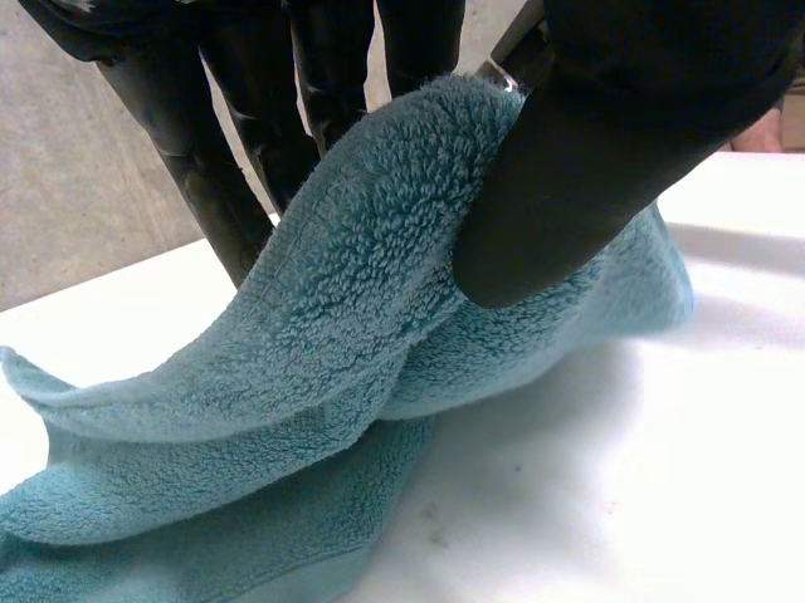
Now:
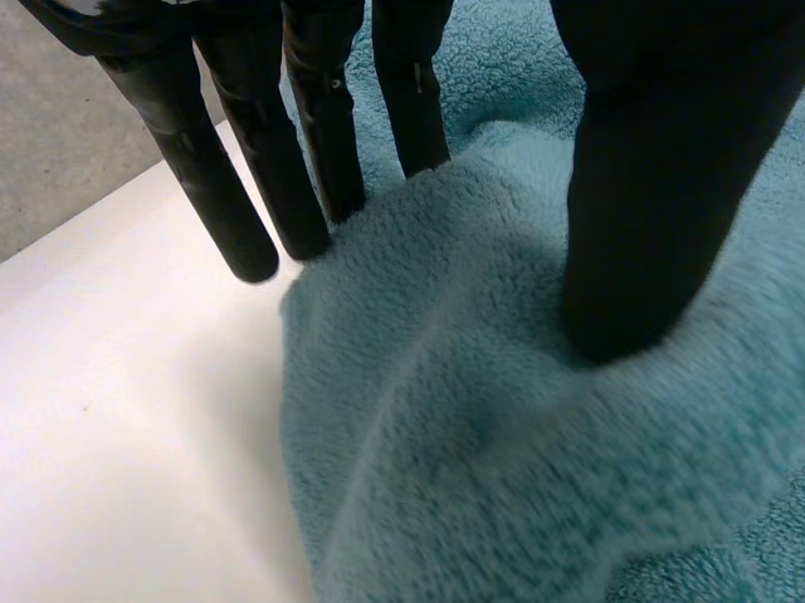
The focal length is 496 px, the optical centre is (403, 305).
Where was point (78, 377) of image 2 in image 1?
out of view
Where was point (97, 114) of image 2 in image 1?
[88, 225]
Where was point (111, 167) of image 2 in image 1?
[87, 264]
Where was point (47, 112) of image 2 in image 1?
[49, 219]
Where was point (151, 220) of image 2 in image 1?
[89, 320]
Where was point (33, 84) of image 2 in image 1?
[46, 199]
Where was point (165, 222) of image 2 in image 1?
[95, 326]
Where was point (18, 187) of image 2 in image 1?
[8, 268]
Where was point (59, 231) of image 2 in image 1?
[27, 307]
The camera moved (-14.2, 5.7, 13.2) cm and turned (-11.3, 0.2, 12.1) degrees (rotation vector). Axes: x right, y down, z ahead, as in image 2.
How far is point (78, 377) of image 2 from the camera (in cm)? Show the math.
In image 1: out of view, so can't triangulate
Estimated depth ≈ 27.6 cm
